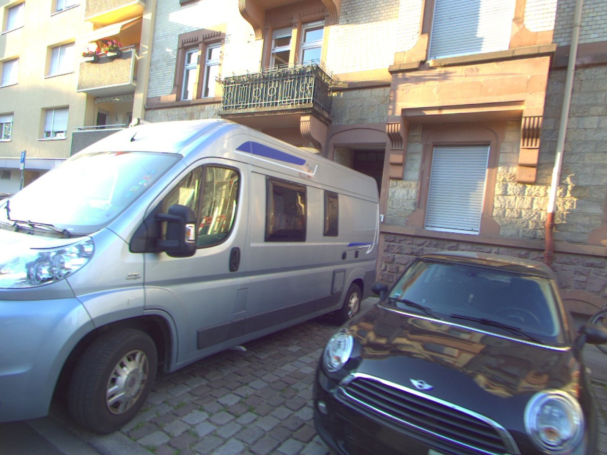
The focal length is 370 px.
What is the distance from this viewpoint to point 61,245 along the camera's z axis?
235 centimetres

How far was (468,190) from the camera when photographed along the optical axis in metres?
8.02

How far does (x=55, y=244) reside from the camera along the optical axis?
7.70 feet

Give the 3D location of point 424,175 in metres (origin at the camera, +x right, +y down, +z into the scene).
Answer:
(2.68, -1.10, 8.35)

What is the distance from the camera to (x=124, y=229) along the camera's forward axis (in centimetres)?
254

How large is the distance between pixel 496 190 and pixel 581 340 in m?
5.43

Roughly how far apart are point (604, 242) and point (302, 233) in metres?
5.80

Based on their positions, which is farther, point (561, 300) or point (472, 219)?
point (472, 219)

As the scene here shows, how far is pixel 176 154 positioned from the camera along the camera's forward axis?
3077 mm

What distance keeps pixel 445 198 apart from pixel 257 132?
18.8ft

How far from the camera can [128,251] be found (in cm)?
252

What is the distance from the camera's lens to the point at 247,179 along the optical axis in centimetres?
351

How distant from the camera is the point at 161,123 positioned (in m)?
3.95

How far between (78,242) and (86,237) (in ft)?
0.33

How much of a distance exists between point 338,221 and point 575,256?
15.5ft

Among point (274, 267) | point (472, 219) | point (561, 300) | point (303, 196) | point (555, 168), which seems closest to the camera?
point (561, 300)

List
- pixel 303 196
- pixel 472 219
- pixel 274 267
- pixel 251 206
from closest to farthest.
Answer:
pixel 251 206, pixel 274 267, pixel 303 196, pixel 472 219

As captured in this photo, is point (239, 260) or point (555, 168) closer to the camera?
point (239, 260)

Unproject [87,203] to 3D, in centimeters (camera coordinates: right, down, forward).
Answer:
(-172, -18, 297)

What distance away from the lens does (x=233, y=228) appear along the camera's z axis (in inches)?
133

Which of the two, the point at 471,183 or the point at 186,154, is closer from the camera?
the point at 186,154

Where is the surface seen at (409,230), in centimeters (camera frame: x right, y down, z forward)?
(232, 6, 820)

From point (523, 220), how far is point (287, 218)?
5.18 meters
